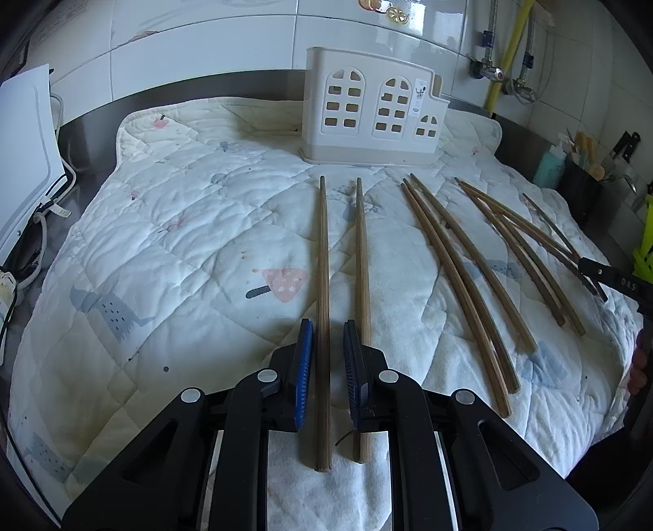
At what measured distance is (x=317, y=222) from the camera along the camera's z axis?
0.637 feet

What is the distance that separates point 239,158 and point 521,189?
0.47 meters

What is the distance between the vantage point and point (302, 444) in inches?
3.33

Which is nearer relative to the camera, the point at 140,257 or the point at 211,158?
the point at 140,257

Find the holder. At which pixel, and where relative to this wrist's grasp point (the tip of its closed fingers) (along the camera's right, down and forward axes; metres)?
(371, 110), offset (0.049, -0.213, 0.119)

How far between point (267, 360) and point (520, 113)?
78.8cm

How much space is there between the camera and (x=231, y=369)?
4.16 inches

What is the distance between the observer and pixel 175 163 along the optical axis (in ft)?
0.88

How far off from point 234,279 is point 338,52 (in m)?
0.24

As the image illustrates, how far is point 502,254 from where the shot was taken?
7.64 inches

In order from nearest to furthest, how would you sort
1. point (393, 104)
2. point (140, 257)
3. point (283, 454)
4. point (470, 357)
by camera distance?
point (283, 454) < point (470, 357) < point (140, 257) < point (393, 104)

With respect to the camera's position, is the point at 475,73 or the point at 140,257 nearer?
the point at 140,257

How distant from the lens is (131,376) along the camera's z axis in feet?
0.29

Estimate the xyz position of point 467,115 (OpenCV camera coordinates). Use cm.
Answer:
(29.2, -31.3, 40.5)

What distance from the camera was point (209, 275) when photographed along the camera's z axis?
0.14 meters

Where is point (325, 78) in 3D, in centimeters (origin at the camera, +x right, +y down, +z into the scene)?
(-0.3, -19.9, 21.6)

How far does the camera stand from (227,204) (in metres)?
0.20

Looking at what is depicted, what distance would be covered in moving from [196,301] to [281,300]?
5.0 cm
